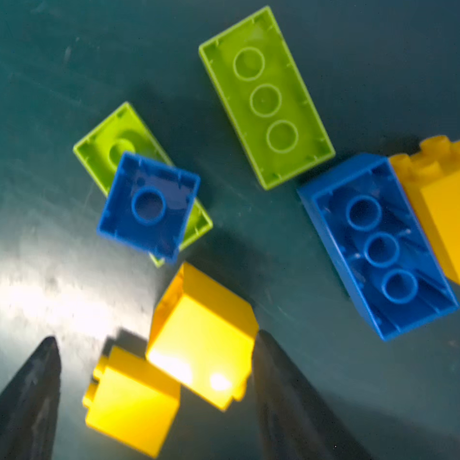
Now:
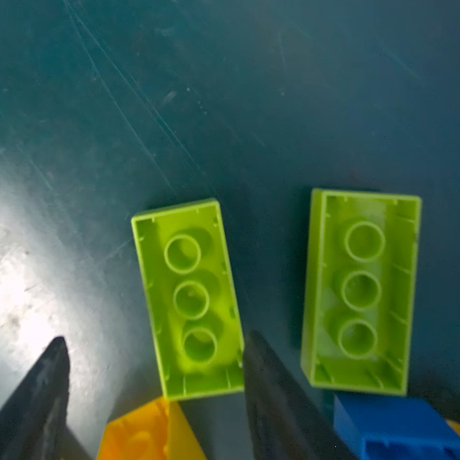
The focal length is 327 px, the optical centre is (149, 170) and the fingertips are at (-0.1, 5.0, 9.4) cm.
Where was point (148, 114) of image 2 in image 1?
[60, 75]
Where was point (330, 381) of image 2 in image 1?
[278, 177]
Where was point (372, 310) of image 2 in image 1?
[280, 109]
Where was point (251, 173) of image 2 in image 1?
[151, 69]
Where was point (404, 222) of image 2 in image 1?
[267, 31]
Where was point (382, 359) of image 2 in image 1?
[308, 140]
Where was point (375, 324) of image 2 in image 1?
[289, 117]
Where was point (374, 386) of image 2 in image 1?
[310, 161]
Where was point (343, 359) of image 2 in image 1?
[280, 156]
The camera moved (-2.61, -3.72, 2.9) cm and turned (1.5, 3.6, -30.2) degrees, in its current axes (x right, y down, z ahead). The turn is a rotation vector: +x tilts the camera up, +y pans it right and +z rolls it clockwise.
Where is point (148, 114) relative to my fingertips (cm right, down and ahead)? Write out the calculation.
Same point in image 1: (60, 75)
Lens distortion: small
Without the rotation = (60, 75) rotated by (-1.5, -3.6, 30.2) degrees = (98, 45)
Parallax in y = 45 - 114 = -69 px
Pixels from centre = 45 - 170 = -125 px
Depth = (focal length * move down - pixels from centre * move ahead) / parallax = (327 * (-3.72) - (-125) * 2.9) / (-69) = (-1216.44 - (-362.5)) / (-69) = -853.94 / (-69) = 12.4 cm
Right of the camera = (x - centre x) * depth / focal length = (148 - 149) * 12.4 / 327 = 0.0 cm
Down from the camera = (y - centre y) * depth / focal length = (114 - 170) * 12.4 / 327 = -2.1 cm
Offset = (right, down, depth) - fingertips = (0.0, -2.1, 12.4) - (-0.1, 5.0, 9.4) = (0.1, -7.1, 3.0) cm
If I closed now, would that point be between the fingertips? no
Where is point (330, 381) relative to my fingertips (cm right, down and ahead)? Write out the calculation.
Same point in image 1: (278, 177)
Lens distortion: small, but non-square pixels can throw off triangulation
Depth by eye: about 11.5 cm
Right of the camera: about 6.4 cm
Down from the camera: about 7.0 cm
Offset = (right, down, depth) - fingertips = (6.4, 7.0, 11.5) - (-0.1, 5.0, 9.4) = (6.5, 2.0, 2.1) cm
If I closed now, would that point be between the fingertips? no
